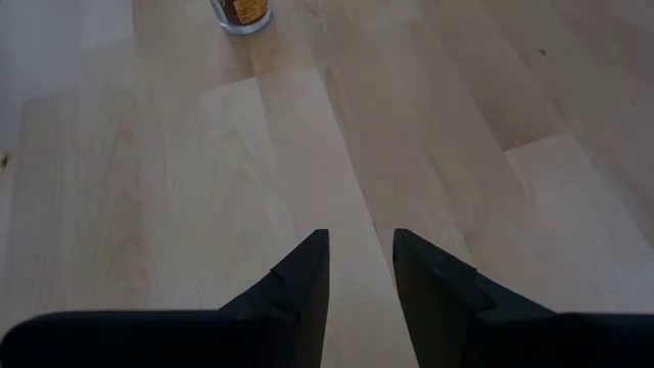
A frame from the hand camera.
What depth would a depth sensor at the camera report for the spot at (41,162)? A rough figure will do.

I'd say 0.22 m.

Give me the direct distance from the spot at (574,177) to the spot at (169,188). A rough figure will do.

~0.24 m

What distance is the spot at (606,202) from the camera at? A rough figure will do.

It's roughly 0.18 m from the lens.

